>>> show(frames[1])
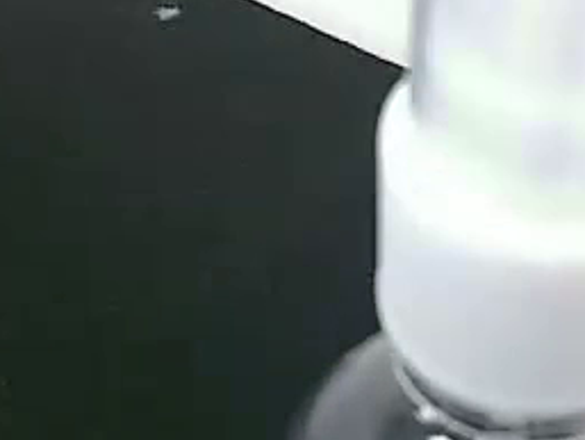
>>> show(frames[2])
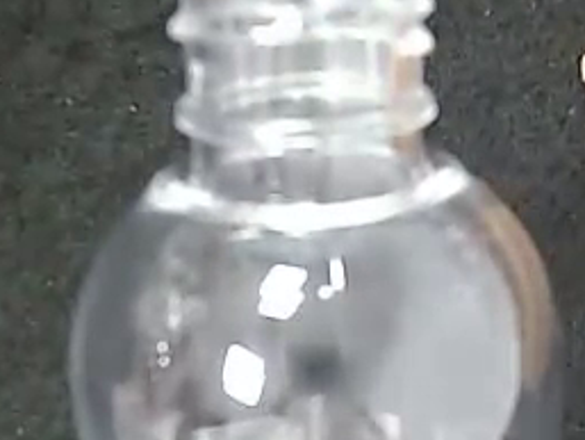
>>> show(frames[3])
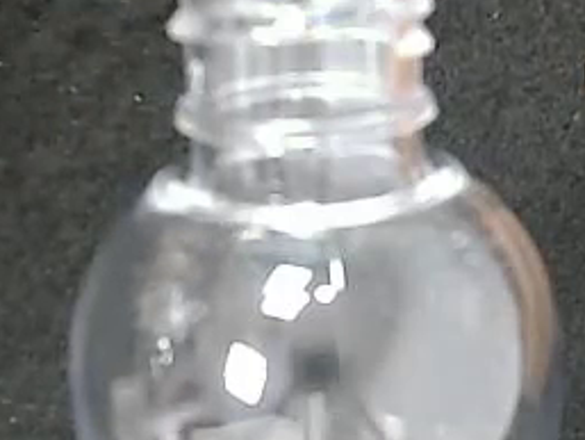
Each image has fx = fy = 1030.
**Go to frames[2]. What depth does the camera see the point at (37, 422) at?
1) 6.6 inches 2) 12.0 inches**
1) 6.6 inches

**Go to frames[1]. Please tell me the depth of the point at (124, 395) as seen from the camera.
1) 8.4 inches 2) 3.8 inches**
1) 8.4 inches

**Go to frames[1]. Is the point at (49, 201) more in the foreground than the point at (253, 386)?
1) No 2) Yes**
1) No

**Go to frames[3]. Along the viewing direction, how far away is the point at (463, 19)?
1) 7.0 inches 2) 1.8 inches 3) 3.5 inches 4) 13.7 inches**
1) 7.0 inches

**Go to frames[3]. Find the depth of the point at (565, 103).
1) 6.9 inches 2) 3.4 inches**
1) 6.9 inches

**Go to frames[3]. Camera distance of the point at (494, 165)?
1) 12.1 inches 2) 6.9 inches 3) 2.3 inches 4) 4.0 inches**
2) 6.9 inches

